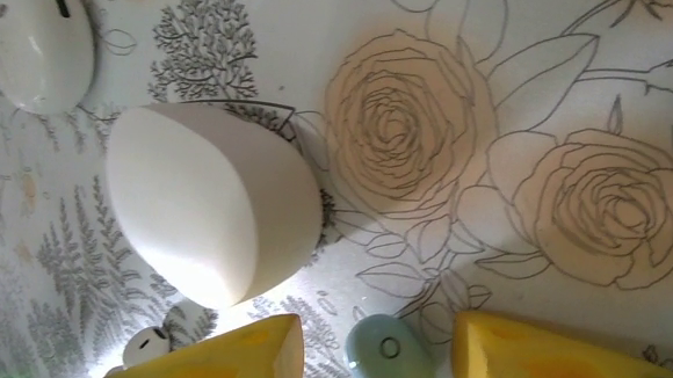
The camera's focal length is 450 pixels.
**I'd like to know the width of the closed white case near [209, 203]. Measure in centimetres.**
5.7

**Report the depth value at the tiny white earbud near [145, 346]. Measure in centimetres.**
15.8

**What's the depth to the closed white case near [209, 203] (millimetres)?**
92

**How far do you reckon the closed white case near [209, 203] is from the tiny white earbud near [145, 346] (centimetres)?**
9.9

